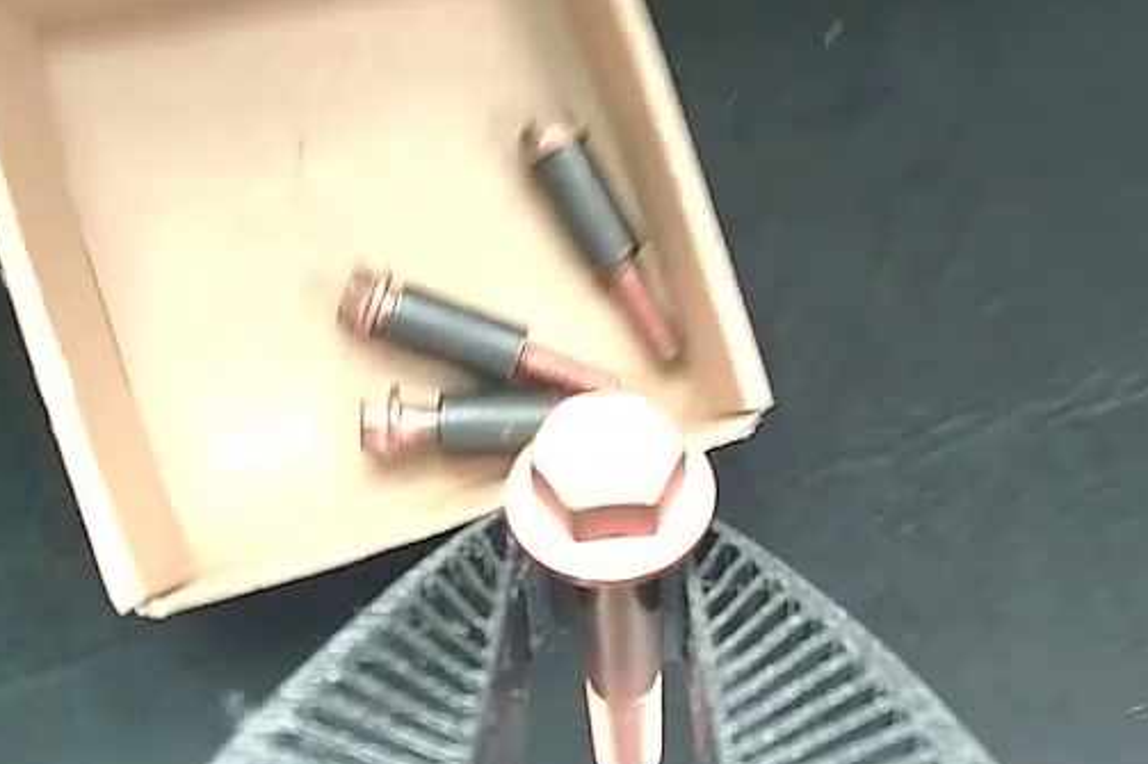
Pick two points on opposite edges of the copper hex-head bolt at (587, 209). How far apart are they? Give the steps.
Actual span ≈ 7.4 cm
Opposite edges: (539, 122), (672, 361)
Apparent span = √((672 − 539)² + (361 − 122)²) = 274 px
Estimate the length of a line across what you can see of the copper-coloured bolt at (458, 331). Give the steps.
Actual span ≈ 7.4 cm
Opposite edges: (343, 293), (616, 384)
Apparent span = √((616 − 343)² + (384 − 293)²) = 288 px
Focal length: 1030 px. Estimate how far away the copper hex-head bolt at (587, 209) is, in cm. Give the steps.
Distance from the camera = focal length × actual span ÷ apparent span = 1030 × 7.4 ÷ 274 = 27.8 cm
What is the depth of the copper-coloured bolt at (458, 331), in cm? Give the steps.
Distance from the camera = focal length × actual span ÷ apparent span = 1030 × 7.4 ÷ 288 = 26.5 cm
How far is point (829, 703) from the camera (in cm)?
9.4
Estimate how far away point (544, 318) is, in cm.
28.2
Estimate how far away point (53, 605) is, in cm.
25.2
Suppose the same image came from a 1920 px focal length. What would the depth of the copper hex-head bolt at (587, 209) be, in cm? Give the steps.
Distance from the camera = focal length × actual span ÷ apparent span = 1920 × 7.4 ÷ 274 = 51.9 cm
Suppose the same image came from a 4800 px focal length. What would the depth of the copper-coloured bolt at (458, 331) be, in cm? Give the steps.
Distance from the camera = focal length × actual span ÷ apparent span = 4800 × 7.4 ÷ 288 = 123.3 cm
